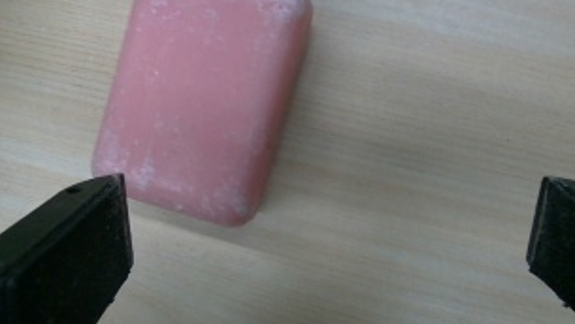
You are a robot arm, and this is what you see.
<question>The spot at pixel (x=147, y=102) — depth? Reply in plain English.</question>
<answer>Approximately 122 millimetres.</answer>
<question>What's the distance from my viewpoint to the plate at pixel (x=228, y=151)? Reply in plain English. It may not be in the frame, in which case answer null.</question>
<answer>null</answer>
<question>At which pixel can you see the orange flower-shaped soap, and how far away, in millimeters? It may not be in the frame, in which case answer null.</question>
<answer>null</answer>
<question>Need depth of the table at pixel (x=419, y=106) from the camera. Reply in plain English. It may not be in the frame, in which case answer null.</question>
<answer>Approximately 143 millimetres.</answer>
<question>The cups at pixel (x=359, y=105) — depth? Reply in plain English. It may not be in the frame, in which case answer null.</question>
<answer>null</answer>
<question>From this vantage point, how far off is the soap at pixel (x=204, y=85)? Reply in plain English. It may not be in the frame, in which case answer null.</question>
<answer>Roughly 120 millimetres from the viewpoint.</answer>
